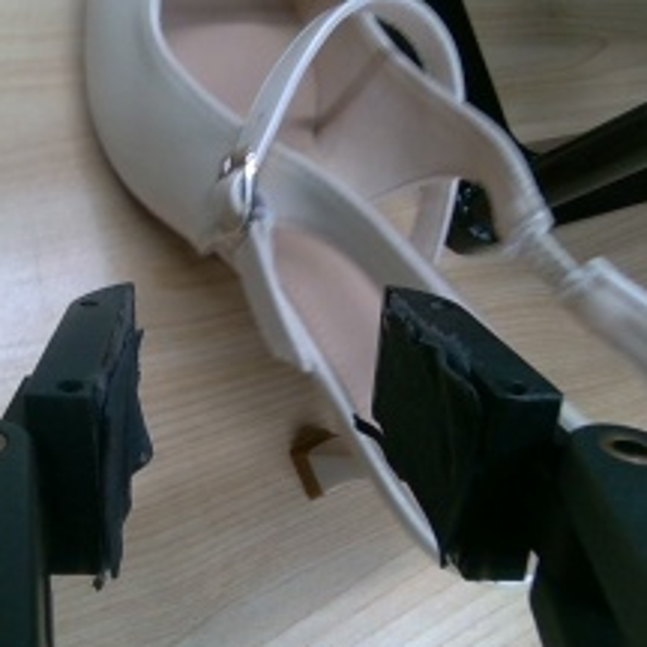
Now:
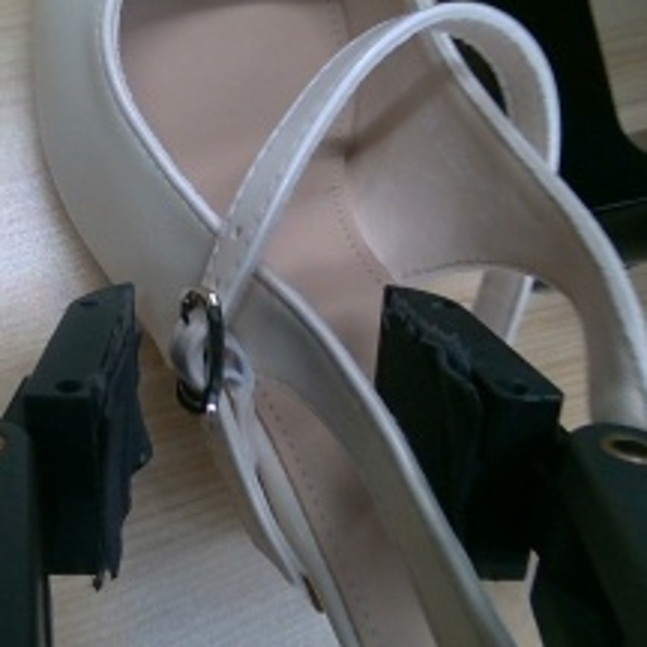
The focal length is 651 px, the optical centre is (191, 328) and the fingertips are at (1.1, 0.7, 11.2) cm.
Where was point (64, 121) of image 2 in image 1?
[112, 88]
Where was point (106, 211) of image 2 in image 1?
[145, 151]
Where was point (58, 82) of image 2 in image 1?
[108, 57]
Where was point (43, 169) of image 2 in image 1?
[90, 133]
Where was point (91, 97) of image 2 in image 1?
[137, 58]
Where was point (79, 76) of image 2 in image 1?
[127, 46]
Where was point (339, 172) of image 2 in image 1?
[309, 141]
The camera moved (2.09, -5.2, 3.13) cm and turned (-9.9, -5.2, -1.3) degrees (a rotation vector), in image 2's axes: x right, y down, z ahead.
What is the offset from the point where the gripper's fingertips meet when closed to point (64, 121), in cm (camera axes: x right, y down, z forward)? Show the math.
Same point in image 1: (112, 88)
Lens distortion: small
Corrected for the turn = (112, 88) rotated by (9.9, 5.2, 1.3) degrees = (175, -49)
Disparity in y = -49 − 121 = -170 px
Pixels from centre = -49 − 328 = -377 px
Depth = (focal length × move down − pixels from centre × move ahead) / disparity = (651 × (-5.2) − (-377) × 3.13) / (-170) = (-3385.2 − (-1180.01)) / (-170) = -2205.19 / (-170) = 13.0 cm
Right of the camera = (x − centre x) × depth / focal length = (64 − 191) × 13.0 / 651 = -2.5 cm
Down from the camera = (y − centre y) × depth / focal length = (121 − 328) × 13.0 / 651 = -4.1 cm
Offset = (right, down, depth) − fingertips = (-2.5, -4.1, 13.0) − (1.1, 0.7, 11.2) = (-3.6, -4.8, 1.8) cm
Between the fingers? no
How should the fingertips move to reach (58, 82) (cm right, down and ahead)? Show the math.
Same point in image 1: (108, 57)
Lens distortion: small
Corrected for the turn = (108, 57) rotated by (9.9, 5.2, 1.3) degrees = (171, -85)
Disparity in y = -85 − 82 = -167 px
Pixels from centre = -85 − 328 = -413 px
Depth = (focal length × move down − pixels from centre × move ahead) / disparity = (651 × (-5.2) − (-413) × 3.13) / (-167) = (-3385.2 − (-1292.69)) / (-167) = -2092.51 / (-167) = 12.5 cm
Right of the camera = (x − centre x) × depth / focal length = (58 − 191) × 12.5 / 651 = -2.6 cm
Down from the camera = (y − centre y) × depth / focal length = (82 − 328) × 12.5 / 651 = -4.7 cm
Offset = (right, down, depth) − fingertips = (-2.6, -4.7, 12.5) − (1.1, 0.7, 11.2) = (-3.7, -5.4, 1.3) cm
Between the fingers? no
